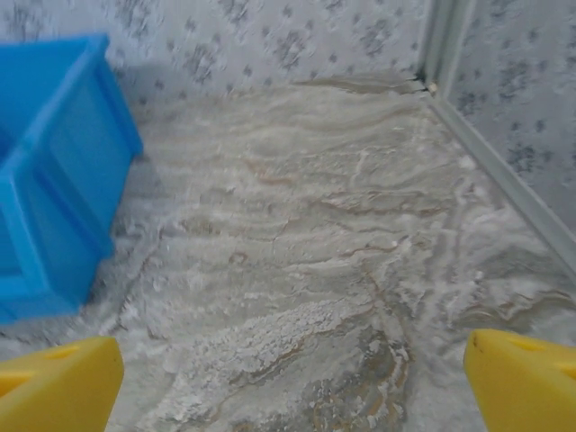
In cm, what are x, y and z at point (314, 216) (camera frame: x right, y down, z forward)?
(2.2, 0.0, 30.3)

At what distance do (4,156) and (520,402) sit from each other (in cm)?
45.9

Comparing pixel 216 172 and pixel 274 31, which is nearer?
pixel 216 172

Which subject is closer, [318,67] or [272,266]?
[272,266]

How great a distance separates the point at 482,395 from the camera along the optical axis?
0.087 metres

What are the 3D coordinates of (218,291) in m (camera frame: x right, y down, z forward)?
(-0.053, 0.055, 0.261)

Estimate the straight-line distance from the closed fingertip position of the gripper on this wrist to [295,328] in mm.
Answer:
150

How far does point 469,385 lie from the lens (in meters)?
0.206

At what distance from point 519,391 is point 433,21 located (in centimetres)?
49.2

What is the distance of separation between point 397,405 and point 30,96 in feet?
1.370

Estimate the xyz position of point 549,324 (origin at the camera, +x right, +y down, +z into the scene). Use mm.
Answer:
(170, 70, 227)

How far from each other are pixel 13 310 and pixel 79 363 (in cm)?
19.4

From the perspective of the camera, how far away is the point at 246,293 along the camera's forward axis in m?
0.257

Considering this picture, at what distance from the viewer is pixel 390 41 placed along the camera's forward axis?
0.468 meters

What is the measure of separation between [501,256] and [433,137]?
153 millimetres

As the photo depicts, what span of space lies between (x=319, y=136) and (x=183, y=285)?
211mm

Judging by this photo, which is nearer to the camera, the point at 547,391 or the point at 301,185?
the point at 547,391

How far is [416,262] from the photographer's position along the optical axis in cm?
26.5

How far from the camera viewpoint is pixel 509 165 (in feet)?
1.296

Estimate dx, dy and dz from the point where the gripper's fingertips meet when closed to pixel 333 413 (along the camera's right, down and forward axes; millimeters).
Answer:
(24, 78, 108)

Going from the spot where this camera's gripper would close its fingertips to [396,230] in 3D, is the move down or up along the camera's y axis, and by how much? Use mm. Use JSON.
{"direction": "up", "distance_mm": 24}

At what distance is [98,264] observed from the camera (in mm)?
281

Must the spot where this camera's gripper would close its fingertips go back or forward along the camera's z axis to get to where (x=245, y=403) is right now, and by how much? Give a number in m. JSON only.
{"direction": "forward", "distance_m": 0.115}

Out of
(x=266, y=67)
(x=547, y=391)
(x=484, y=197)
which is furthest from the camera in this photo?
(x=266, y=67)

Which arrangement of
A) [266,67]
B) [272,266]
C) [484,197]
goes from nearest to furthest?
[272,266], [484,197], [266,67]

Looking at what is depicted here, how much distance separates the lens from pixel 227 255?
0.924 ft

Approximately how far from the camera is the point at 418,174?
1.080 ft
